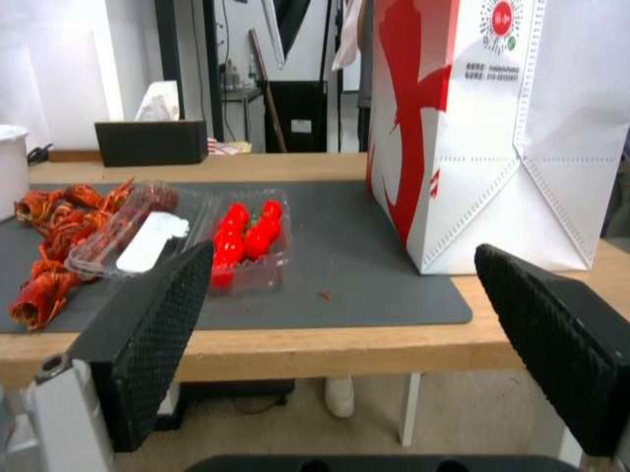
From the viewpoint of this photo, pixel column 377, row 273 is 354 millimeters away.
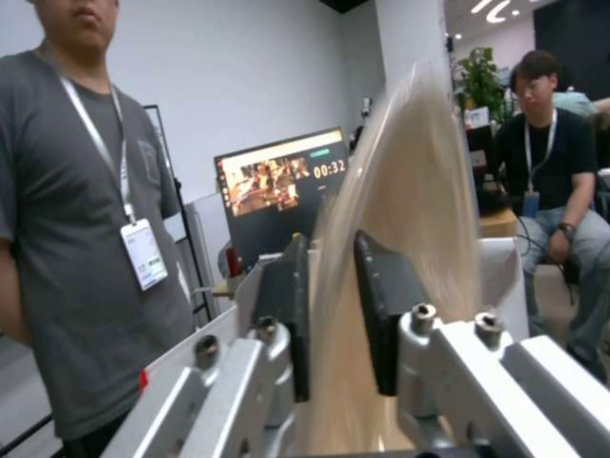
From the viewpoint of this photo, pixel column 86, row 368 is 595 millimeters away.
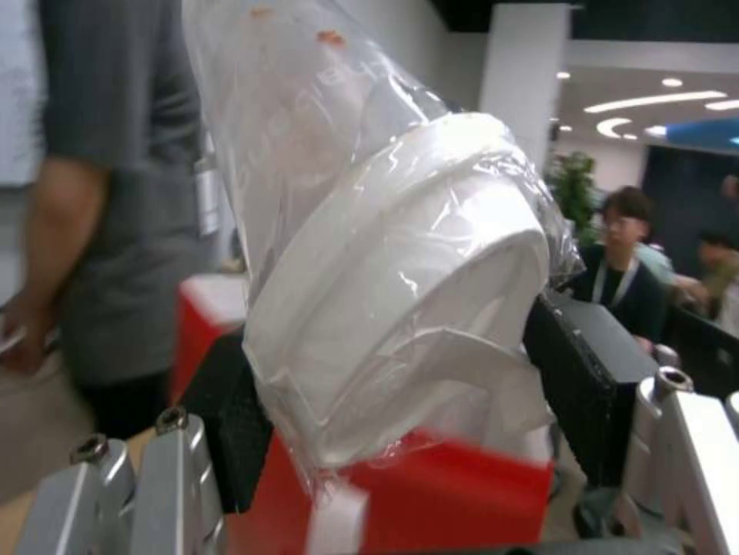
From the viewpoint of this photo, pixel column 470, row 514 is 184 millimeters away.
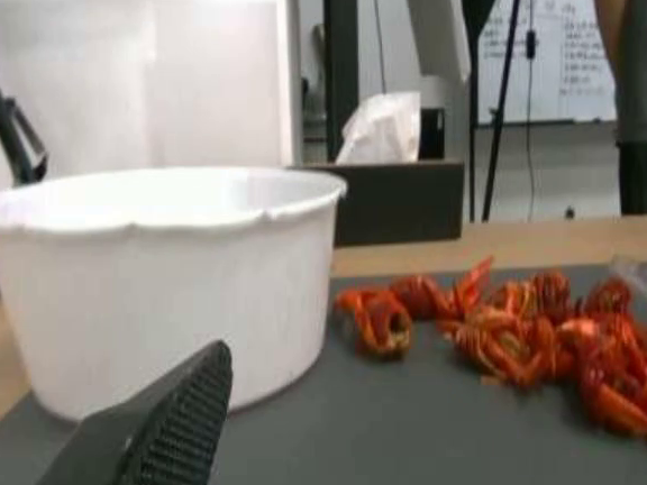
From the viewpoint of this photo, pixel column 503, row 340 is 344 millimeters away.
